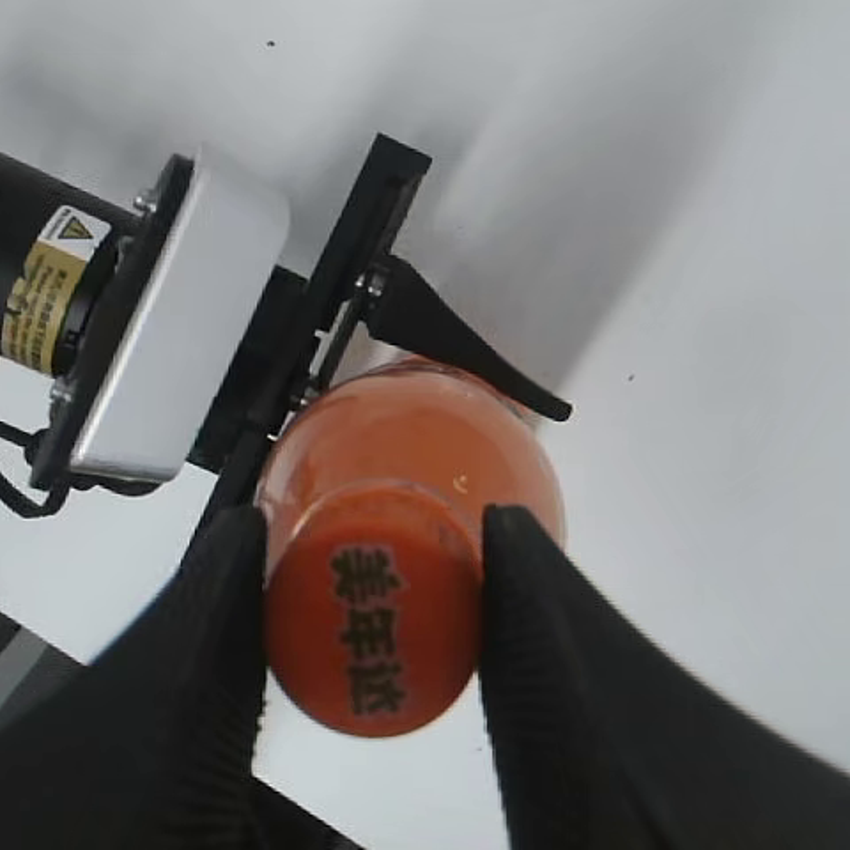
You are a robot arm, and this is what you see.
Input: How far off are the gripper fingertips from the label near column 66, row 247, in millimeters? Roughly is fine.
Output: ~167 mm
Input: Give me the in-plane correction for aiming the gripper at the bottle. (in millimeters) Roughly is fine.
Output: right by 1 mm, up by 8 mm
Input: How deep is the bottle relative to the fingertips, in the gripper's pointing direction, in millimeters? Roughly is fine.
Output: ~14 mm
